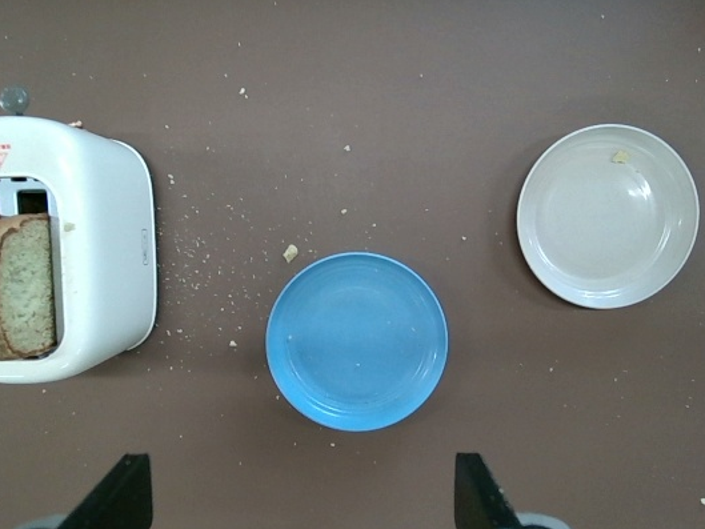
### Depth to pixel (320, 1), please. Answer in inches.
roughly 22.1 in

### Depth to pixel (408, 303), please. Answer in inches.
roughly 22.6 in

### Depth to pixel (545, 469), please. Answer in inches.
roughly 23.7 in

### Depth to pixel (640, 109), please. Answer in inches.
roughly 22.8 in

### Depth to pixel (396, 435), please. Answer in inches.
roughly 23.4 in

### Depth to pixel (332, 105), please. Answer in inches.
roughly 22.4 in

